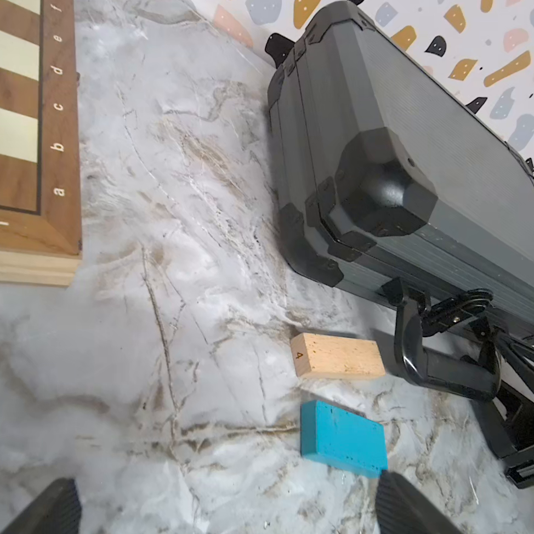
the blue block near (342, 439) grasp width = 1.3 inches.
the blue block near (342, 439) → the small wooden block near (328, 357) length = 1.9 inches.
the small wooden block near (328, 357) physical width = 1.0 inches.
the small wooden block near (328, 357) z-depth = 9.6 inches.
